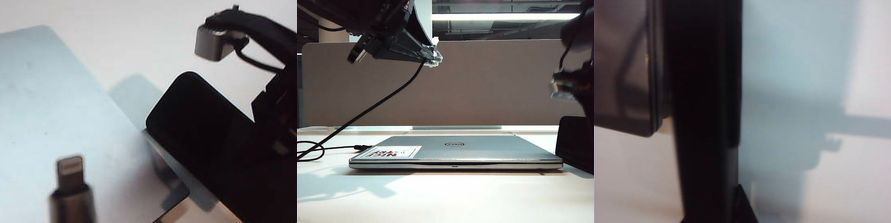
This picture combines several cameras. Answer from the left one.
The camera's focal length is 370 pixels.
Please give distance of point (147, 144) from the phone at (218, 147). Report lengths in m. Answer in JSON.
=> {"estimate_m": 0.065}
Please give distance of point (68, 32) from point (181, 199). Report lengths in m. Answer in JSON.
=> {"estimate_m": 0.233}
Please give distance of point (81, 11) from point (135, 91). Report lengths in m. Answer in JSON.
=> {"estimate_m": 0.133}
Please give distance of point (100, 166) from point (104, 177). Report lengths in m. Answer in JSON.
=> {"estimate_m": 0.010}
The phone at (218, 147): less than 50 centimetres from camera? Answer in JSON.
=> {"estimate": true}
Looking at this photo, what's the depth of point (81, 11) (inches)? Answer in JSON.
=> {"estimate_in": 18.1}
